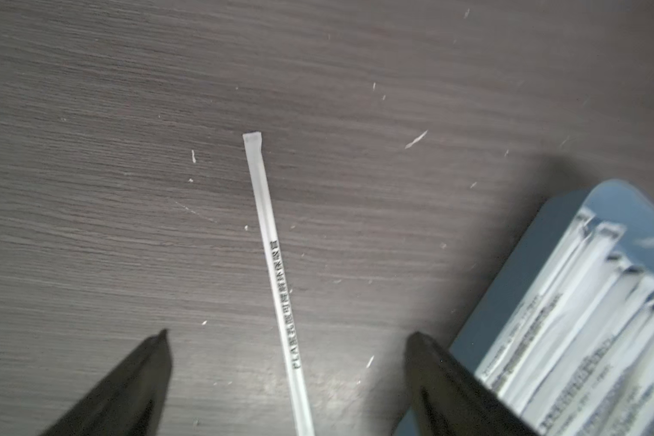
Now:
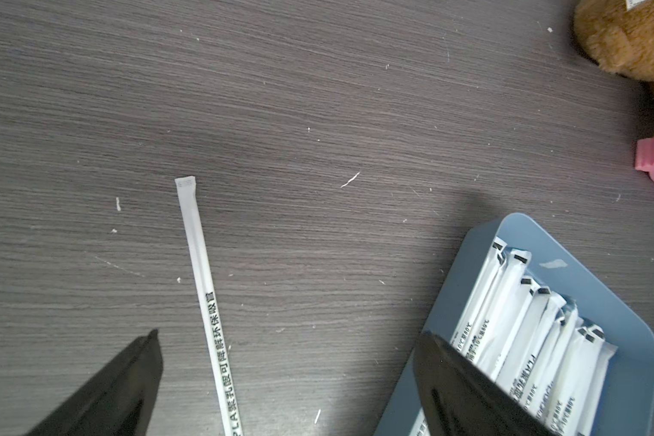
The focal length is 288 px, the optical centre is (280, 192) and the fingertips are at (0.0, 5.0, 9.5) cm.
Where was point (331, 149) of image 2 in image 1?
[397, 107]
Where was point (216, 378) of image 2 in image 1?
[279, 317]
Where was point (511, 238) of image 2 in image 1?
[602, 209]
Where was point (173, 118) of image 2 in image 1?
[240, 76]
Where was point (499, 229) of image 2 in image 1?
[587, 199]
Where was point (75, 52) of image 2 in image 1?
[153, 12]
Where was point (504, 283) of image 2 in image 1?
[586, 257]
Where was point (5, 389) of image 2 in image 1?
[112, 303]
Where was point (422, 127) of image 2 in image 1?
[503, 83]
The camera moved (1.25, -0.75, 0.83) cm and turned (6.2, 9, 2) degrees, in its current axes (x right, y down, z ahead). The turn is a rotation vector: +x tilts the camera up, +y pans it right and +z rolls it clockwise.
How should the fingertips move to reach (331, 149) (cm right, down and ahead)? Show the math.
Match in image 1: (397, 107)
Lens distortion: small
Without the rotation = (397, 107) rotated by (-6.2, -9, -2) degrees = (343, 140)
Shift in x = 343 − 331 = 12 px
Pixels from centre = 343 − 280 = 63 px
Depth = (focal length × move right − pixels from centre × move ahead) ÷ shift = (288 × 1.25 − 63 × 0.83) ÷ 12 = (360 − 52.29) ÷ 12 = 307.71 ÷ 12 = 25.6 cm
Right of the camera ≈ 4.6 cm
Down from the camera ≈ -3.6 cm
From the fingertips = (right, down, depth) − fingertips = (4.6, -3.6, 25.6) − (0.0, 5.0, 9.5) = (4.6, -8.6, 16.1) cm
Between the fingers? no
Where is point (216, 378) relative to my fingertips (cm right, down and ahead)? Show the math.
Match in image 1: (279, 317)
Lens distortion: small
Without the rotation = (279, 317) rotated by (-6.2, -9, -2) degrees = (237, 359)
Shift in x = 237 − 216 = 21 px
Pixels from centre = 237 − 280 = -43 px
Depth = (focal length × move right − pixels from centre × move ahead) ÷ shift = (288 × 1.25 − (-43) × 0.83) ÷ 21 = (360 − (-35.69)) ÷ 21 = 395.69 ÷ 21 = 18.8 cm
Right of the camera ≈ -4.2 cm
Down from the camera ≈ 11.4 cm
From the fingertips = (right, down, depth) − fingertips = (-4.2, 11.4, 18.8) − (0.0, 5.0, 9.5) = (-4.2, 6.4, 9.3) cm
Between the fingers? no
